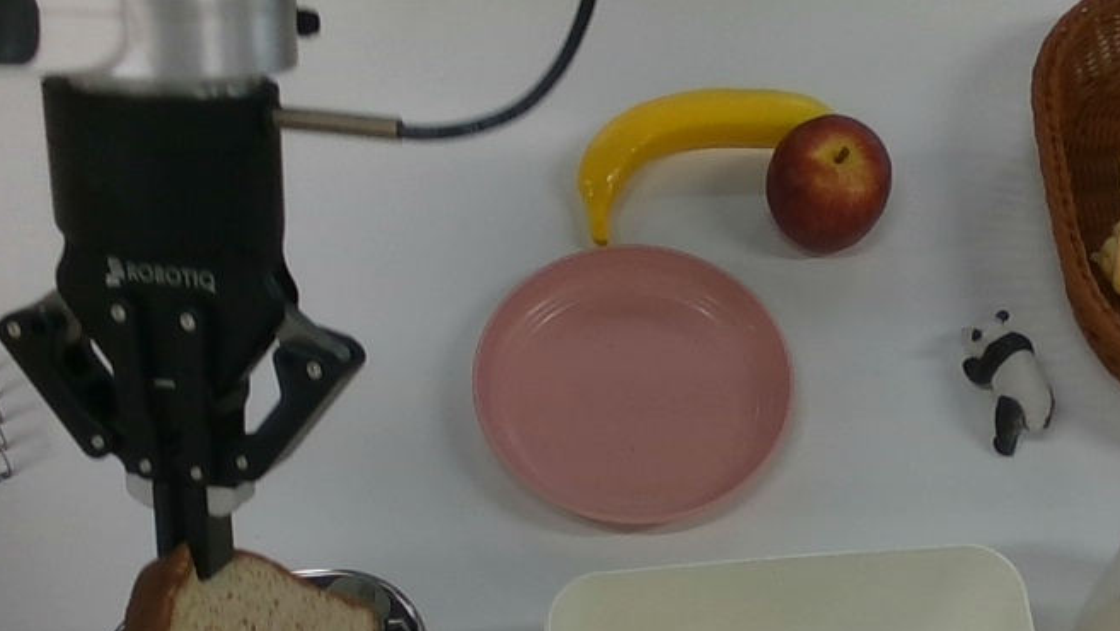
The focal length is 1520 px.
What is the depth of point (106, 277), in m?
0.519
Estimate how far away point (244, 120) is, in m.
0.483
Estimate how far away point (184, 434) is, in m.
0.535
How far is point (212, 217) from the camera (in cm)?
48.7
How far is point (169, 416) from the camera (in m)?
0.557
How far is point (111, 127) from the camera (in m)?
0.469
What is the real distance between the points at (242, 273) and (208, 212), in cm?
2.7
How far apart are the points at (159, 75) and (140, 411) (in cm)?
11.8
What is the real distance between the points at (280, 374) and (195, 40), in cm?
11.2
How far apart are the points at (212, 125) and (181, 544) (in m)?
0.163
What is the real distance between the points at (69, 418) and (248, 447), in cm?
6.9
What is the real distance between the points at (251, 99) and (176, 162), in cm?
4.5
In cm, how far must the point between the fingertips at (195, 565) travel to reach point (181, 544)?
1.0
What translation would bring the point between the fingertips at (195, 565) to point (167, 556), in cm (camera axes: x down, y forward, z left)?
-0.3, -1.2, 0.7
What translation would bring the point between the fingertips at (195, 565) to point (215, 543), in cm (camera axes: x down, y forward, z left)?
-0.8, -1.4, -1.2
